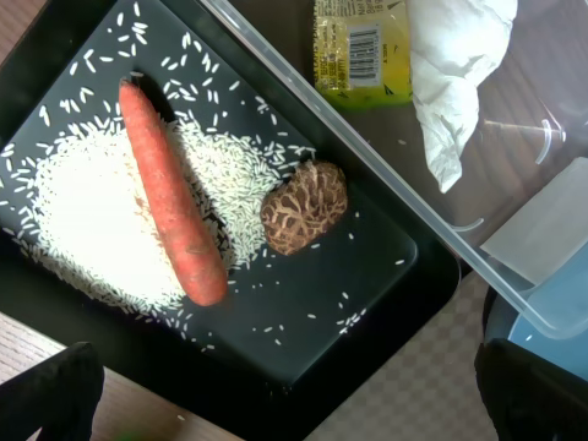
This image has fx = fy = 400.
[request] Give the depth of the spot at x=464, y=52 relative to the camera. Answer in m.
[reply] 0.225 m.
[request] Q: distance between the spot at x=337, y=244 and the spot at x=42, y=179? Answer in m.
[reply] 0.187 m.
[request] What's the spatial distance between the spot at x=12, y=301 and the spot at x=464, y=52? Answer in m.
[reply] 0.291 m.
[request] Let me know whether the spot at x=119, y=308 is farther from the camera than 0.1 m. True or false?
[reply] True.
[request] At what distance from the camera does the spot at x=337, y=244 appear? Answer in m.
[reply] 0.276 m.
